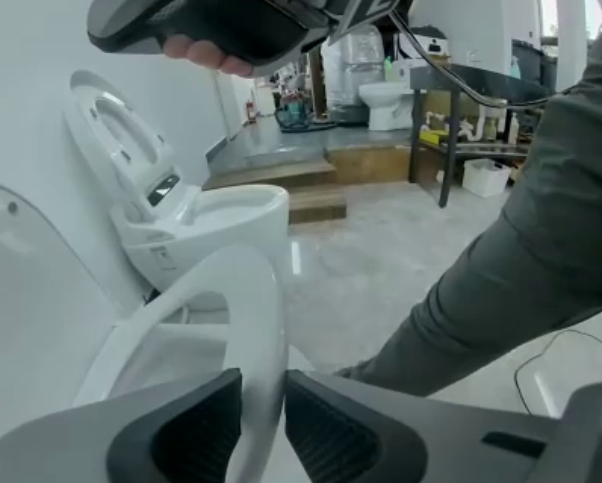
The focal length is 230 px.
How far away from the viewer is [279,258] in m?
0.922

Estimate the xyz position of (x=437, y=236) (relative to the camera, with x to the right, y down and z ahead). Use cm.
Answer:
(78.1, -3.2, 123.9)

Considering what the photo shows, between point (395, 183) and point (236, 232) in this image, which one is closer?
point (236, 232)

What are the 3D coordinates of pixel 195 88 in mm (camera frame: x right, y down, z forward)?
(-914, -1438, 1754)

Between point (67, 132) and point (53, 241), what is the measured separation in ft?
1.930

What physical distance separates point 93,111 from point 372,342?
1.208 metres

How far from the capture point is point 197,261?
0.733 m

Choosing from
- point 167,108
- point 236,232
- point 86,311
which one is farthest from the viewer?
point 167,108

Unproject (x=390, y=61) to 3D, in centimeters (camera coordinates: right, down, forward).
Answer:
(98.8, -186.0, 202.2)

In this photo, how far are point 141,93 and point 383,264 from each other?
1.582m

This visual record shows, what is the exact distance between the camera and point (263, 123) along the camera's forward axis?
3842 mm

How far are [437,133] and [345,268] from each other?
1.289 m

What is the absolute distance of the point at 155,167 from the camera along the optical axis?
2.350 feet

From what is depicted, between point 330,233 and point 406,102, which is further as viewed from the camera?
point 406,102

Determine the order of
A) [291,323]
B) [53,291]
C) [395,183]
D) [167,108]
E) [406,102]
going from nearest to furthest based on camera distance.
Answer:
[53,291], [291,323], [167,108], [395,183], [406,102]

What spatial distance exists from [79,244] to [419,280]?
1347mm

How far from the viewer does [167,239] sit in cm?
67.0

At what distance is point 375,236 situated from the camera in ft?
4.219

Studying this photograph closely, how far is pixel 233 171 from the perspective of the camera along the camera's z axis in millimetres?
1903

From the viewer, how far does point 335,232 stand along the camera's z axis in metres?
1.365

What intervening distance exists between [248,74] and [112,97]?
93.5 centimetres

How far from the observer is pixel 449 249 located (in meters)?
1.148

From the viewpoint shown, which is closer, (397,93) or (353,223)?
(353,223)
